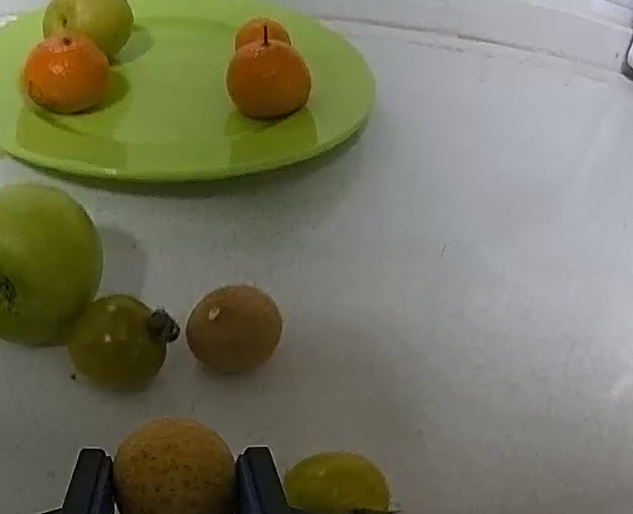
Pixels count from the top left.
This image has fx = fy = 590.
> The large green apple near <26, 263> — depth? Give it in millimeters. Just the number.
153
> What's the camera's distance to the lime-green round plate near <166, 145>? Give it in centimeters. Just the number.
25.8
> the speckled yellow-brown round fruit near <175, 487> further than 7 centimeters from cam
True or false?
true
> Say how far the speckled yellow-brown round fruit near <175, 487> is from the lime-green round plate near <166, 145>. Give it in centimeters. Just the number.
18.5
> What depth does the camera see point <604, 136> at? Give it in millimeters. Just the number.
385
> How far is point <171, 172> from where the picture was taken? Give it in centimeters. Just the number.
22.3
